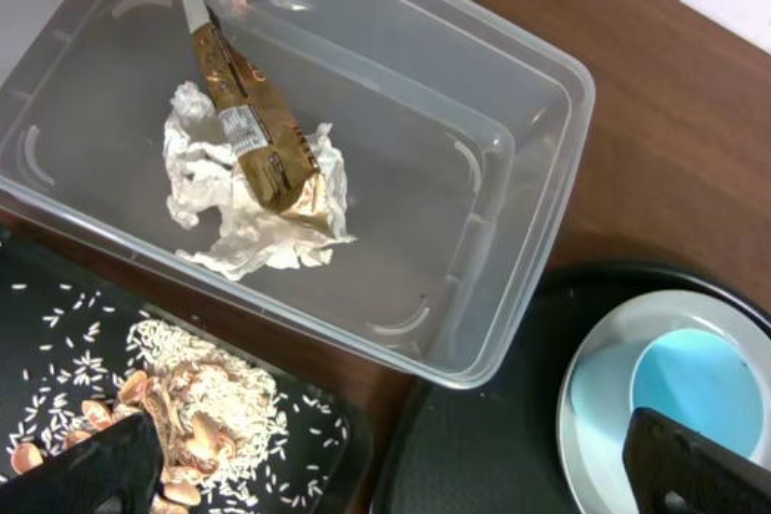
The gripper should point straight at the shallow black tray at pixel (473, 473). How far must it move in each in-plane direction in metres? Round it.
=> 0.05 m right, 0.18 m down
Forward distance along the gripper's pointing direction, fingertips to the white tissue in metres? Round it.
=> 0.17 m
Along the viewing direction, how far away is the shallow black tray at pixel (473, 473) in metres? Round it.
=> 0.31 m
